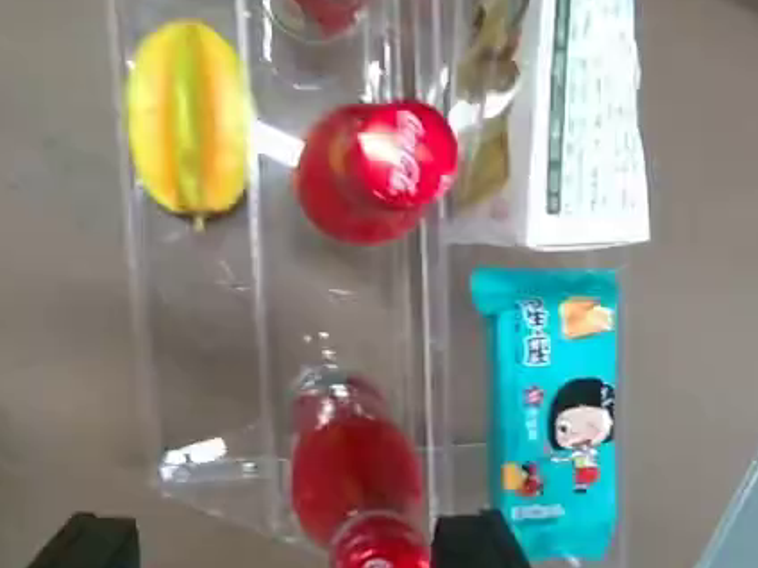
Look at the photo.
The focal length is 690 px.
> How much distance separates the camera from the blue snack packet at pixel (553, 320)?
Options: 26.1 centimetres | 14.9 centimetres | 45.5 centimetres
26.1 centimetres
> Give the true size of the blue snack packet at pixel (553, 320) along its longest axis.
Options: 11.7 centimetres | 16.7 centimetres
11.7 centimetres
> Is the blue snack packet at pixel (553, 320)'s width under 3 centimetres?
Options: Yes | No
No
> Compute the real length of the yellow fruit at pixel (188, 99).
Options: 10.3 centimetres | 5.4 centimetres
10.3 centimetres
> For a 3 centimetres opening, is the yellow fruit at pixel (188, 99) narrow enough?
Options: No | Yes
No
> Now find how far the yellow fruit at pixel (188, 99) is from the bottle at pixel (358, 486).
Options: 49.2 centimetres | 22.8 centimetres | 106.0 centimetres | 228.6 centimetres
22.8 centimetres
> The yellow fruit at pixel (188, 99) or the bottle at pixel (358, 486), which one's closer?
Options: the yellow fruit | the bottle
the bottle
